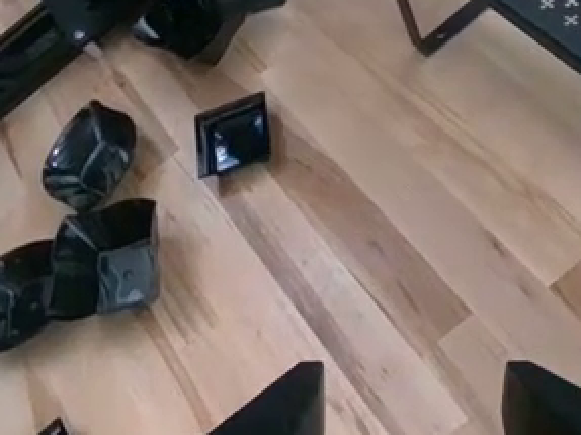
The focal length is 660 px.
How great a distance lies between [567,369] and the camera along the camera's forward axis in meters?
0.360

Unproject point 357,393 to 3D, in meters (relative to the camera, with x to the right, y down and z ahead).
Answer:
(0.043, 0.111, 0.406)

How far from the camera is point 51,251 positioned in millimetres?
533

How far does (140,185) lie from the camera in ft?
1.836

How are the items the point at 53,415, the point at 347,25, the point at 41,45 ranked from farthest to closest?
the point at 41,45 > the point at 347,25 > the point at 53,415

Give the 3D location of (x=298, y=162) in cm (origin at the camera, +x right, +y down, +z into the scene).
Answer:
(0.8, -4.0, 50.5)

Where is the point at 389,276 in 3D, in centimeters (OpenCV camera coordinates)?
(6.7, 3.9, 43.2)

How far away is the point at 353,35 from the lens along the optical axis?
0.540 meters

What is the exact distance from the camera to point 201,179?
21.05 inches

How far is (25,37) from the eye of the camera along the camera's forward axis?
0.685 meters

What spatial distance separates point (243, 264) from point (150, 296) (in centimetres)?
7.1

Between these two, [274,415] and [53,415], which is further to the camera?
[53,415]

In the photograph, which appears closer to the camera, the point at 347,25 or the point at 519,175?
the point at 519,175

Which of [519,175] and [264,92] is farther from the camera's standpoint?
[264,92]

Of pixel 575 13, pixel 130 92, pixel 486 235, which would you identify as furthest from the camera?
pixel 130 92

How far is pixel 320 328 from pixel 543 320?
0.473ft

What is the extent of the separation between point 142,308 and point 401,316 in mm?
201

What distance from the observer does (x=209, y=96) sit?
0.575 m

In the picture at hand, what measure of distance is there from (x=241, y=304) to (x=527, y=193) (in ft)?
0.690

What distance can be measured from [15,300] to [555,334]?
1.305ft

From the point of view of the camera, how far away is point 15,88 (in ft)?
2.166

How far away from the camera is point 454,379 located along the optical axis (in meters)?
0.385

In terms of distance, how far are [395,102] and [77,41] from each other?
0.318 metres
